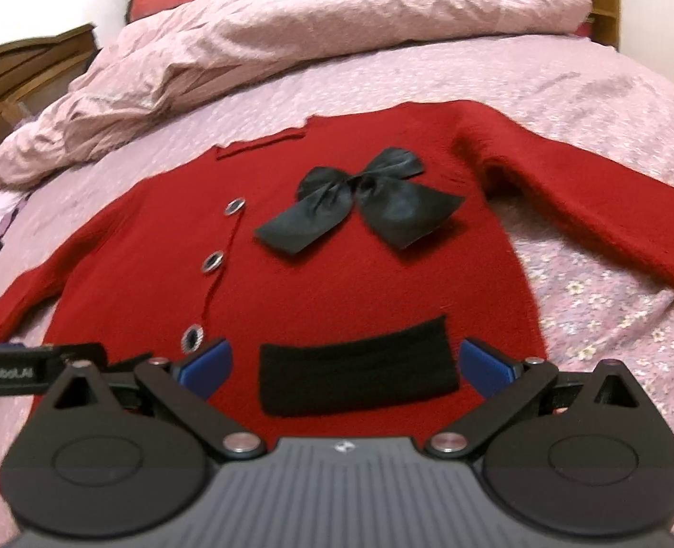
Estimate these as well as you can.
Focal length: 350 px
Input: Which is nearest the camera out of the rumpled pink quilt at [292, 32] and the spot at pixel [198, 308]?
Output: The spot at pixel [198, 308] sits closer.
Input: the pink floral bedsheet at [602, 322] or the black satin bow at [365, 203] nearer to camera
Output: That would be the pink floral bedsheet.
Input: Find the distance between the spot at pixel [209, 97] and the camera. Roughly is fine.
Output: 658mm or so.
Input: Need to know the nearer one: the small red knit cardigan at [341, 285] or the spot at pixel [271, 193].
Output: That would be the small red knit cardigan at [341, 285].
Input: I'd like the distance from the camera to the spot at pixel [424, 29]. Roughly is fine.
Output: About 587mm from the camera.
